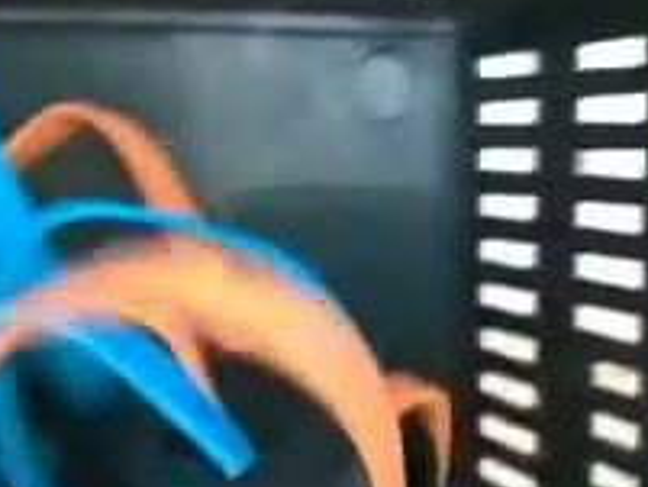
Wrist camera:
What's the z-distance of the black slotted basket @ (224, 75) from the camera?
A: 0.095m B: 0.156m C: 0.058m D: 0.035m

B

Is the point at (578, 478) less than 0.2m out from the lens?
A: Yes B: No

A

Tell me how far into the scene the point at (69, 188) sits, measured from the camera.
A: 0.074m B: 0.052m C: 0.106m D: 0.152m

D

